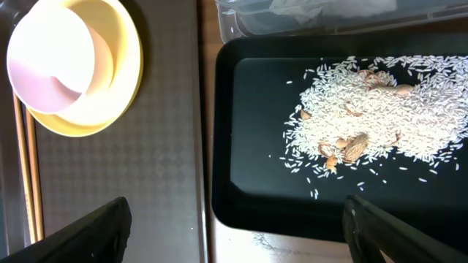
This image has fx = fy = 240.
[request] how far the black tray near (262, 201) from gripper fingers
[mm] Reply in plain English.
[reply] I estimate 181 mm.
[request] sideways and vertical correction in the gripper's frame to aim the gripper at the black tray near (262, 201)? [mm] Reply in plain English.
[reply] Move the gripper 33 mm right and 113 mm down.
